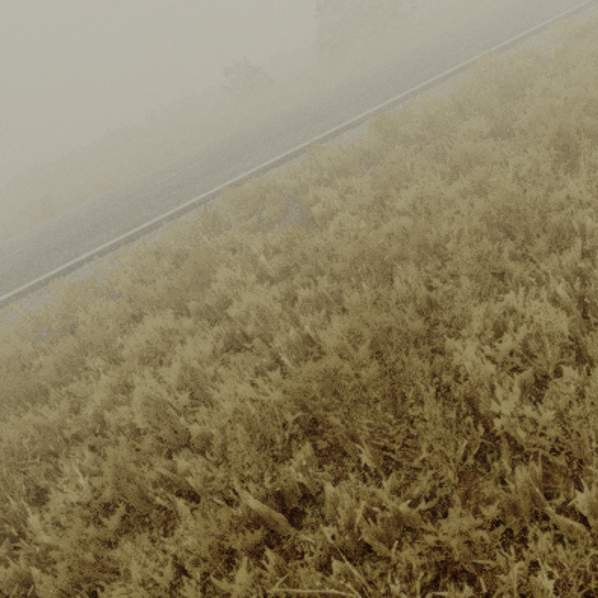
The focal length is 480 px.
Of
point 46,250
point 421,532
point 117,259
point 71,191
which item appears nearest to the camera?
point 421,532

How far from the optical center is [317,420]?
12.6 feet

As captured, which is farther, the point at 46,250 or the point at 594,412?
the point at 46,250

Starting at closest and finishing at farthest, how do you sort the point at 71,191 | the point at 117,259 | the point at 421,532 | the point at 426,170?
the point at 421,532
the point at 426,170
the point at 117,259
the point at 71,191

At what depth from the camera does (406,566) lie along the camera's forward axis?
2.67 m

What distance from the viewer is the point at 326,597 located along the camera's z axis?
101 inches

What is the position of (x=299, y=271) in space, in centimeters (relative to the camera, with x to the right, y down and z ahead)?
(2, -34, 557)

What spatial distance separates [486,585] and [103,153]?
3001 cm

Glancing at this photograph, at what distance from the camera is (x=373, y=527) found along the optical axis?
2.74 m

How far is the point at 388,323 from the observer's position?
3464 mm

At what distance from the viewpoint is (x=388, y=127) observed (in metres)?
8.01

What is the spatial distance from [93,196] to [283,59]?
1798 cm

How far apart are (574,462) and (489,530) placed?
580 millimetres

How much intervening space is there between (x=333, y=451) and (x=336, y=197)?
12.9ft

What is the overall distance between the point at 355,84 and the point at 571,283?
12.8m

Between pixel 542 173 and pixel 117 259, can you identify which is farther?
pixel 117 259

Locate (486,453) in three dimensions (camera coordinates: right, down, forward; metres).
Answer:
(1.14, 0.91, 2.96)

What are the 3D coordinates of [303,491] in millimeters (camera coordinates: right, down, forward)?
(46, 1236, 3365)

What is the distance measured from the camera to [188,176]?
12.4m

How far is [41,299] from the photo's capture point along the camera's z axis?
9293 mm

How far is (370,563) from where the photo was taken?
2774 mm

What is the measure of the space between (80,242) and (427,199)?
850 centimetres

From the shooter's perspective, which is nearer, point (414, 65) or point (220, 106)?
point (414, 65)
